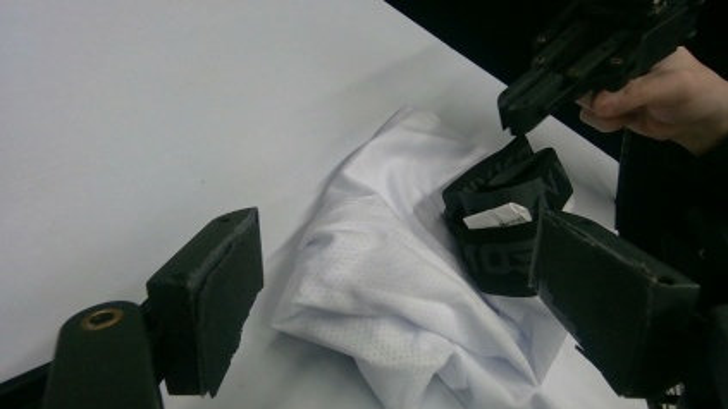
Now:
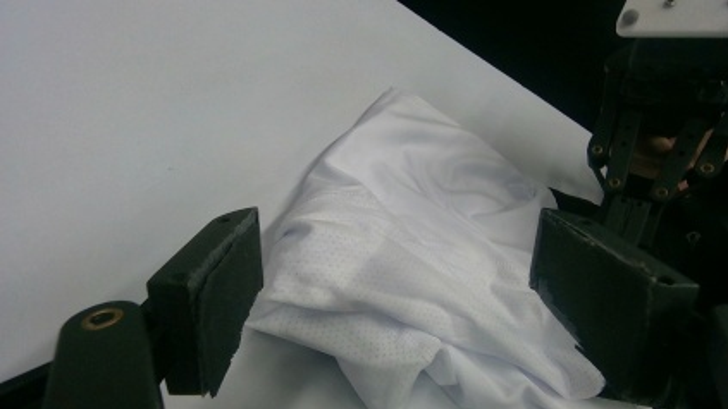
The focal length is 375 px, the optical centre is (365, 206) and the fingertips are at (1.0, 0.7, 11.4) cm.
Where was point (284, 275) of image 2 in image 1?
[309, 281]
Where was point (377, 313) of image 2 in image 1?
[395, 317]
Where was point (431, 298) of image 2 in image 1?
[444, 302]
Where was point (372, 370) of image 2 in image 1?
[389, 371]
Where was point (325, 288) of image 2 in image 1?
[346, 292]
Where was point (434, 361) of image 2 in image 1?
[447, 365]
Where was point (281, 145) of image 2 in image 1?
[301, 158]
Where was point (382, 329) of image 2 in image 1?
[399, 333]
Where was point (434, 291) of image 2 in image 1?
[447, 295]
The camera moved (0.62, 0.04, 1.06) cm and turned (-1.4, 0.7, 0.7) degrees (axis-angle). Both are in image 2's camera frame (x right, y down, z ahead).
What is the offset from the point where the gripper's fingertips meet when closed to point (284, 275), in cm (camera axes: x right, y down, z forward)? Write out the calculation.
Match in image 1: (309, 281)
Lens distortion: small
Without the rotation = (309, 281) rotated by (1.4, -0.7, -0.7) degrees = (305, 272)
Parallax in x = 305 - 284 = 21 px
Pixels from centre = 305 - 365 = -60 px
Depth = (focal length * move right - pixels from centre * move ahead) / parallax = (375 * 0.62 - (-60) * 1.06) / 21 = (232.5 - (-63.6)) / 21 = 296.1 / 21 = 14.1 cm
Right of the camera = (x - centre x) * depth / focal length = (284 - 365) * 14.1 / 375 = -3.0 cm
Down from the camera = (y - centre y) * depth / focal length = (275 - 206) * 14.1 / 375 = 2.6 cm
From the fingertips = (right, down, depth) - fingertips = (-3.0, 2.6, 14.1) - (1.0, 0.7, 11.4) = (-4.0, 1.9, 2.7) cm
If I closed now, would that point be between the fingertips? no
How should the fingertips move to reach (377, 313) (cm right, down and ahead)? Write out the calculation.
Match in image 1: (395, 317)
Lens distortion: small
Without the rotation = (395, 317) rotated by (1.4, -0.7, -0.7) degrees = (391, 307)
Parallax in x = 391 - 377 = 14 px
Pixels from centre = 391 - 365 = 26 px
Depth = (focal length * move right - pixels from centre * move ahead) / parallax = (375 * 0.62 - 26 * 1.06) / 14 = (232.5 - 27.56) / 14 = 204.94 / 14 = 14.6 cm
Right of the camera = (x - centre x) * depth / focal length = (377 - 365) * 14.6 / 375 = 0.5 cm
Down from the camera = (y - centre y) * depth / focal length = (313 - 206) * 14.6 / 375 = 4.2 cm
From the fingertips = (right, down, depth) - fingertips = (0.5, 4.2, 14.6) - (1.0, 0.7, 11.4) = (-0.5, 3.5, 3.2) cm
If I closed now, would that point be between the fingertips? no
